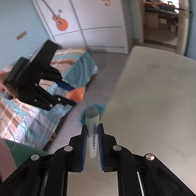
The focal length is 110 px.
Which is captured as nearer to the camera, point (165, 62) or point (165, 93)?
point (165, 93)

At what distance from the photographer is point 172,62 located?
1.187ft

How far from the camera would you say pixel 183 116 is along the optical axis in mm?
232

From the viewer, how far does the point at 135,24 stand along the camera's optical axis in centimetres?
166.2

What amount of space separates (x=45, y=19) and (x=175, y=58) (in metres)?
2.664

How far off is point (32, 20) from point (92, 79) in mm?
2162

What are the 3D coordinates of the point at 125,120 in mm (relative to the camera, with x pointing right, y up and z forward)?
(73, -59, 273)

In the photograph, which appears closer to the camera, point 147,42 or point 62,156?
point 62,156

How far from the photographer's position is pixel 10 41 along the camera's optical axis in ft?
4.909

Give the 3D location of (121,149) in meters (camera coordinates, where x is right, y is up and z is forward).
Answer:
(0.019, -0.040, 0.076)

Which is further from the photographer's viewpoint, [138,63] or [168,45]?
[168,45]

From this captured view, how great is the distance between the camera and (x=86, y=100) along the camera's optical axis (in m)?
1.310

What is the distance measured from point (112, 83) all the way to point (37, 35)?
2215 millimetres

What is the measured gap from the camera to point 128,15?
139.5 cm

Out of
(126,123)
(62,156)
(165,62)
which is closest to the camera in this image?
(62,156)

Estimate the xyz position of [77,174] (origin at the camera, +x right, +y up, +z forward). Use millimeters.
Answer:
(-46, -184, 210)

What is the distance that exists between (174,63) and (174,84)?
0.126 meters

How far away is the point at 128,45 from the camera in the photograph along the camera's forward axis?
5.509ft

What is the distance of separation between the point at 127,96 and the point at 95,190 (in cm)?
27.3

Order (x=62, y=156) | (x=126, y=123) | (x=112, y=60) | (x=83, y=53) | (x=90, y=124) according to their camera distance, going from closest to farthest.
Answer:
(x=62, y=156), (x=90, y=124), (x=126, y=123), (x=83, y=53), (x=112, y=60)

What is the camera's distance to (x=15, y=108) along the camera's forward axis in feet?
3.032

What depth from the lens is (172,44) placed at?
1765 mm

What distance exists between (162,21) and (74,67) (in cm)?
324.7
